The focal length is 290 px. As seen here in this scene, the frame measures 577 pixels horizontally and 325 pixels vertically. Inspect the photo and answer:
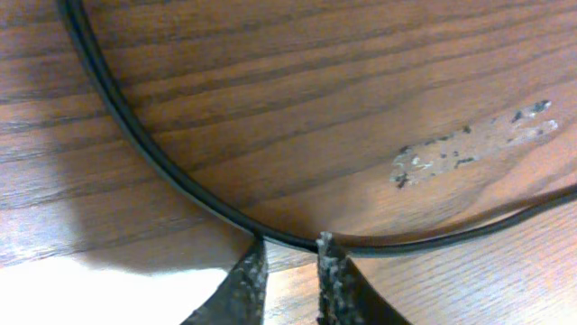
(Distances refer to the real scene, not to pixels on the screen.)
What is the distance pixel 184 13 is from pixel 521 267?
0.633 ft

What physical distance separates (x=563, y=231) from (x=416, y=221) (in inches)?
4.20

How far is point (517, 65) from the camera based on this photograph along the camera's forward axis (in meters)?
0.10

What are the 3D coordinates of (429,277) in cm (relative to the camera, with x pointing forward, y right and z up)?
(12.9, 6.4, -5.2)

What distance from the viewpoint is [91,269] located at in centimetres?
7.8

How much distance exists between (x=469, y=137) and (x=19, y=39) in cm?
13.3

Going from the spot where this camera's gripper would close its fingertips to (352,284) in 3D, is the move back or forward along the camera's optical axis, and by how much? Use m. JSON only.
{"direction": "back", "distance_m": 0.028}

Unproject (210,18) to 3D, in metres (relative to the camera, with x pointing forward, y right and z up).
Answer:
(0.067, -0.017, 0.033)

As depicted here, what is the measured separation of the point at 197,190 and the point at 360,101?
5.4 cm

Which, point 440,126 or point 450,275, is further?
point 450,275

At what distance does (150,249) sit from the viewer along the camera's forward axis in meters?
0.08

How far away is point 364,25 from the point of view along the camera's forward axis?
0.264 ft

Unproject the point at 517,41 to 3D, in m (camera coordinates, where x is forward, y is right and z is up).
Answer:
(0.101, 0.081, 0.042)

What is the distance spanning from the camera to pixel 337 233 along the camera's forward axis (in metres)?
0.10

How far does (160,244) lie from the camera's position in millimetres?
82

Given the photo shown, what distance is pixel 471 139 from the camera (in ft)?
0.36

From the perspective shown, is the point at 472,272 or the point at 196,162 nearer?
the point at 196,162

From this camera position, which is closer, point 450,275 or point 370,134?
point 370,134

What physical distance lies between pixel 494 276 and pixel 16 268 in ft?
0.63

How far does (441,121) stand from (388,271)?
6.2 centimetres

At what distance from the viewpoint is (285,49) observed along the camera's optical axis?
75mm

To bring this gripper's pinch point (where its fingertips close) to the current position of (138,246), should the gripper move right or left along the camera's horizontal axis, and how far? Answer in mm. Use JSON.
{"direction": "left", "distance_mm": 40}

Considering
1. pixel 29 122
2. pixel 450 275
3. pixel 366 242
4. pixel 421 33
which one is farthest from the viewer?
pixel 450 275

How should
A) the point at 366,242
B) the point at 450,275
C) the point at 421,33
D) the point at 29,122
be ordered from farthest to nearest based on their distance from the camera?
the point at 450,275 > the point at 366,242 > the point at 421,33 > the point at 29,122

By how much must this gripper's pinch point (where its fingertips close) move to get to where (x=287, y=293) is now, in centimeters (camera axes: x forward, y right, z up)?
(0.9, 0.1, -1.2)

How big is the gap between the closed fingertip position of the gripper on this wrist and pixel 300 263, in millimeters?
8

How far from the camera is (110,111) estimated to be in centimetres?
6.7
